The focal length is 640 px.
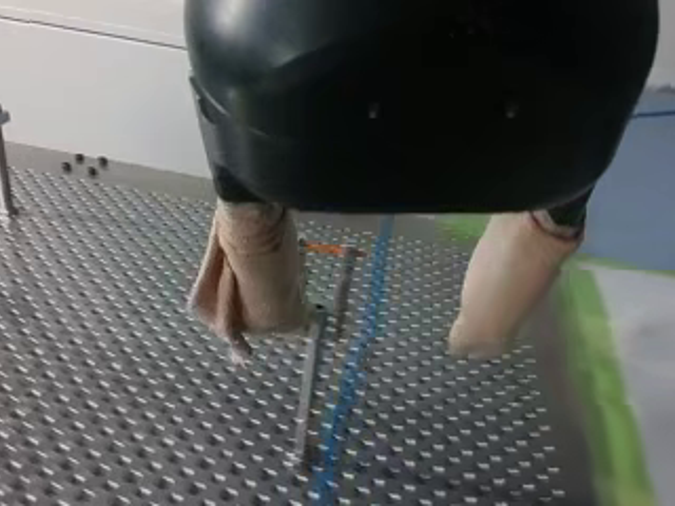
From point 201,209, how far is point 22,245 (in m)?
0.18

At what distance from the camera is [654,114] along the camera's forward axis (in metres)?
1.13

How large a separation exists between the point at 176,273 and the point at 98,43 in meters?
0.72

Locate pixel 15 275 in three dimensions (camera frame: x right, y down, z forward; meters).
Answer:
(-0.277, 0.019, 0.559)

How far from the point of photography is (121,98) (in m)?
1.18

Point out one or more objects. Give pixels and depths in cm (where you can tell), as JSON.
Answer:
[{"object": "blue cable", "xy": [353, 370]}, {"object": "capped post", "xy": [1, 159], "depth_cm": 61.9}]

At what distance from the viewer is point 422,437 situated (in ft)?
1.50

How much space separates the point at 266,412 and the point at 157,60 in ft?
2.83

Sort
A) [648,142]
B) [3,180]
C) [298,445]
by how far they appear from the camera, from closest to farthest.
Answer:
[298,445] < [3,180] < [648,142]

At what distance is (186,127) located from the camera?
1.19m

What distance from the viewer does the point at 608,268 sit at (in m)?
0.71

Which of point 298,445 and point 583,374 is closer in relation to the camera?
point 298,445

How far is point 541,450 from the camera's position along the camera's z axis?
454 mm

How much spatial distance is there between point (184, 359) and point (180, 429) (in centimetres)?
7.2

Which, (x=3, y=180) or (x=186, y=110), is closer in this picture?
(x=3, y=180)

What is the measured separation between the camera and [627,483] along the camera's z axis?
437 mm

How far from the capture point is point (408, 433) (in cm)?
45.2

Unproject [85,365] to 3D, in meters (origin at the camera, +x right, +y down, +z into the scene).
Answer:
(-0.185, 0.083, 0.473)
